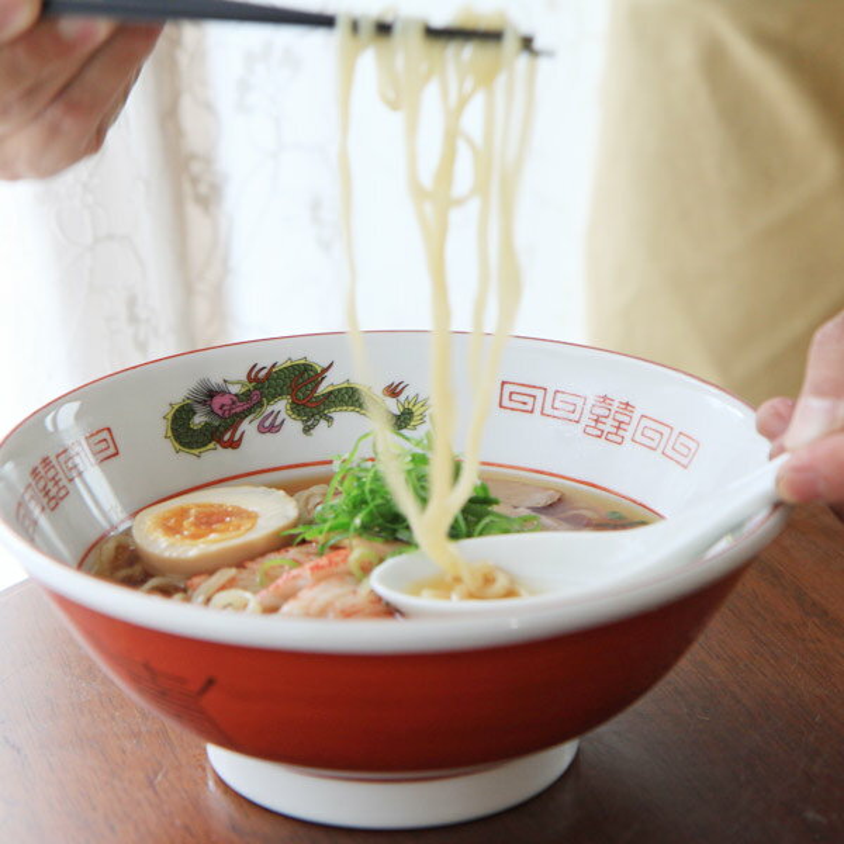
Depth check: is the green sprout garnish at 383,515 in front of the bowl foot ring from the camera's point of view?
No.

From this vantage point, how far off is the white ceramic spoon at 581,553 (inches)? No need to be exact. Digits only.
18

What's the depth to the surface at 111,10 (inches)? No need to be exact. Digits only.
16

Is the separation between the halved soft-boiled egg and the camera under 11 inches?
No.

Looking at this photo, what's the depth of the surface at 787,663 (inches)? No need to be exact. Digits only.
19

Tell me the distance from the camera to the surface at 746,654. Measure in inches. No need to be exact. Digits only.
19

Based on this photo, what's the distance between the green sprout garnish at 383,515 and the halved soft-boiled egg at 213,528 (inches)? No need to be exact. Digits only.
2

